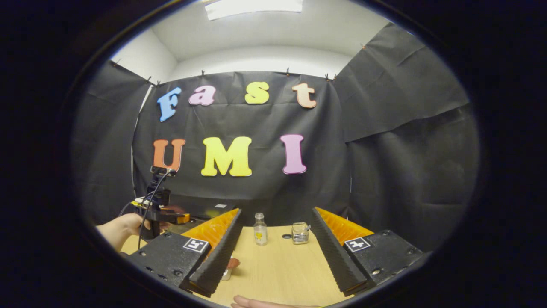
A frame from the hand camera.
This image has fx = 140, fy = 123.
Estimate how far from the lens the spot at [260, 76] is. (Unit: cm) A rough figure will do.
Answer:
Estimated at 100cm.
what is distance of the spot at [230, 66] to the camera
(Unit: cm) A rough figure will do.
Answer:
Maybe 125cm.
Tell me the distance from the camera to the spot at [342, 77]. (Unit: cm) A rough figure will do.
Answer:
I'd say 89cm.
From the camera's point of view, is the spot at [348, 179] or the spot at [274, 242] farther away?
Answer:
The spot at [348, 179] sits farther back.
